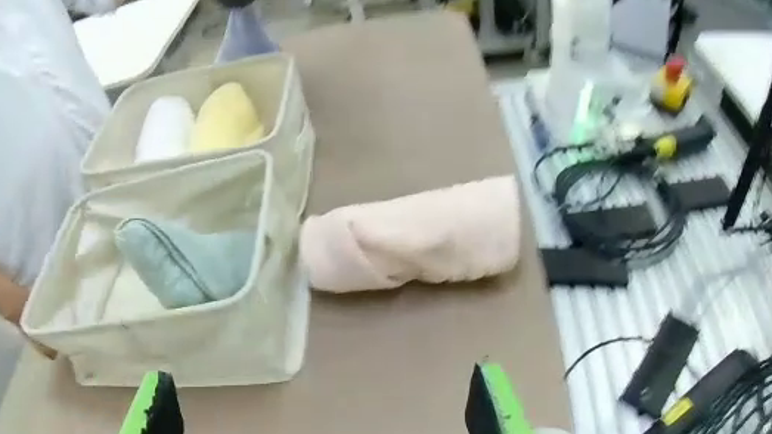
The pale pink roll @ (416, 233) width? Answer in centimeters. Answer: about 9.1 cm
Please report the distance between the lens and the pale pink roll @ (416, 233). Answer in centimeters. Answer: about 53.5 cm
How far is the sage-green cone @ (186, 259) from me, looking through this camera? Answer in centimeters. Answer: about 48.2 cm
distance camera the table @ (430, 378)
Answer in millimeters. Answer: about 508 mm
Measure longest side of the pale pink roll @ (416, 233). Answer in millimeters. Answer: about 238 mm
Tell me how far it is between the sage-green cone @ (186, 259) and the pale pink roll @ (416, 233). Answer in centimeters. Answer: about 22.9 cm
